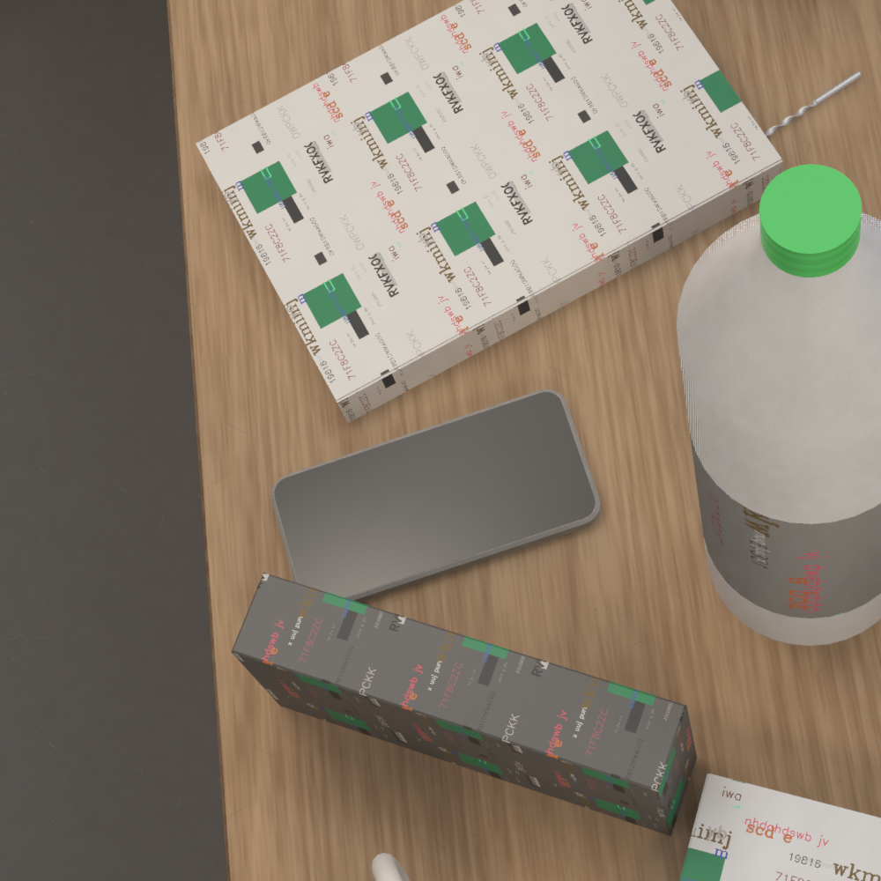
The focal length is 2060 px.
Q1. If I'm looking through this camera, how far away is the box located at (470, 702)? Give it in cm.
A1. Somewhere near 80.6 cm.

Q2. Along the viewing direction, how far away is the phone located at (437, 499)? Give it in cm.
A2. Approximately 92.6 cm.

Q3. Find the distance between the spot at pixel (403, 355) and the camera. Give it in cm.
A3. Approximately 93.6 cm.

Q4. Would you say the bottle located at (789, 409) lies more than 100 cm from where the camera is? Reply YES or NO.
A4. NO

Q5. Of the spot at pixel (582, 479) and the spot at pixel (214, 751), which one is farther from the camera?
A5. That's the spot at pixel (214, 751).

